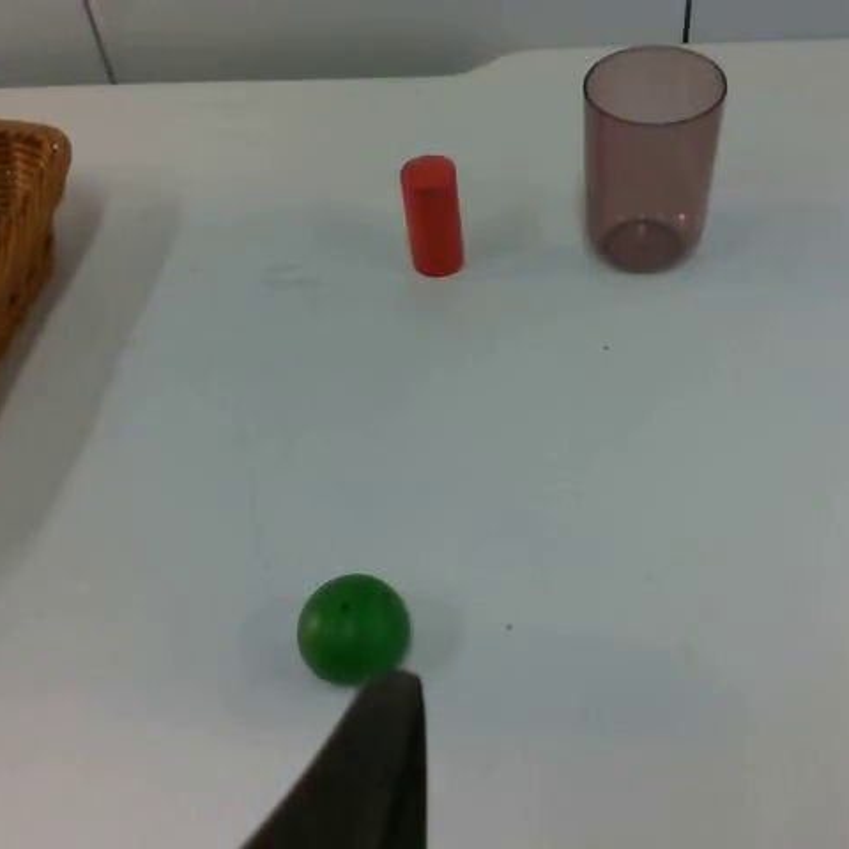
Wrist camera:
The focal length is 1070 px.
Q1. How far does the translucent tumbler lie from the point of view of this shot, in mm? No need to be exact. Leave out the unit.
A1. 517

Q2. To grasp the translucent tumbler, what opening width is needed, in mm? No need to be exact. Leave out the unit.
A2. 64

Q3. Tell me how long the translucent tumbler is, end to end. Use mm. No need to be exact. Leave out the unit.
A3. 111

